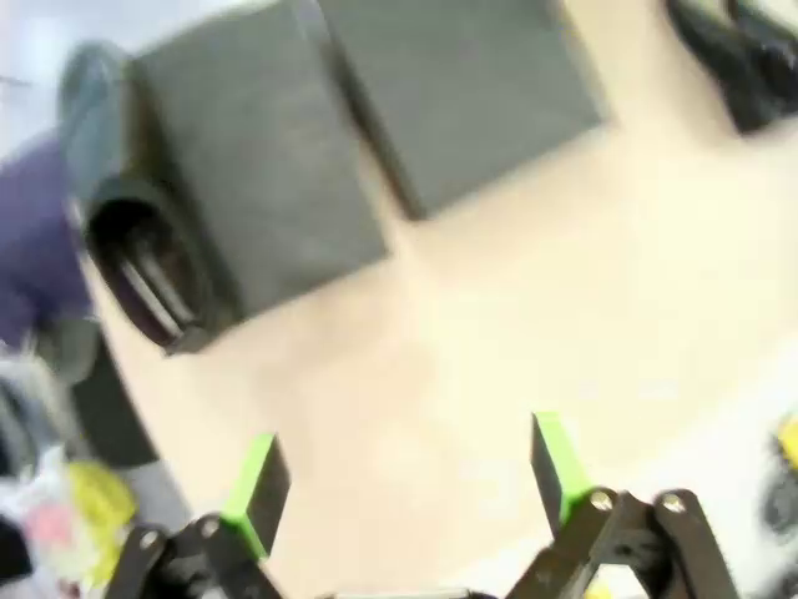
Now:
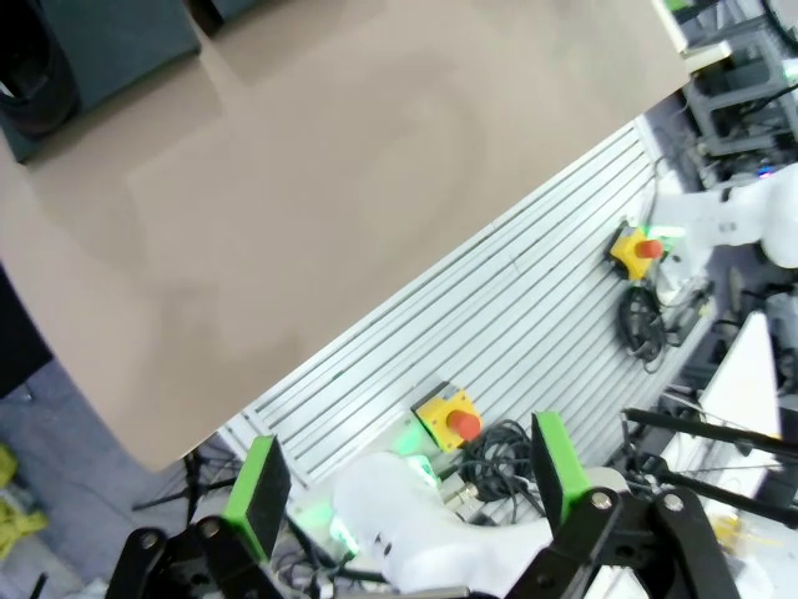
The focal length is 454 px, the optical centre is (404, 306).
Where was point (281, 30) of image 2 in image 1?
[485, 217]
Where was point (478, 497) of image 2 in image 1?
out of view
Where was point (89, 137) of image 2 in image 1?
[256, 326]
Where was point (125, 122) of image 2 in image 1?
[299, 316]
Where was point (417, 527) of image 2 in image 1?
out of view
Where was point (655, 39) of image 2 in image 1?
out of view
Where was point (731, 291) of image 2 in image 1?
out of view
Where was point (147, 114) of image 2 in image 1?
[325, 310]
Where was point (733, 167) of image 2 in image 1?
out of view
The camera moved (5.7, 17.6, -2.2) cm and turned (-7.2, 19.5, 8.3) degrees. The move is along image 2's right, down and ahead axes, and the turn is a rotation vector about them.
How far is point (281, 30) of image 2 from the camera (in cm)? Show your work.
Match in image 1: (485, 217)
Lens distortion: too large to triangulate
Depth by eye ≈ 44.3 cm
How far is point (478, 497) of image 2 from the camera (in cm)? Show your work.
Match in image 1: out of view, so can't triangulate
Depth by eye ≈ 71.7 cm
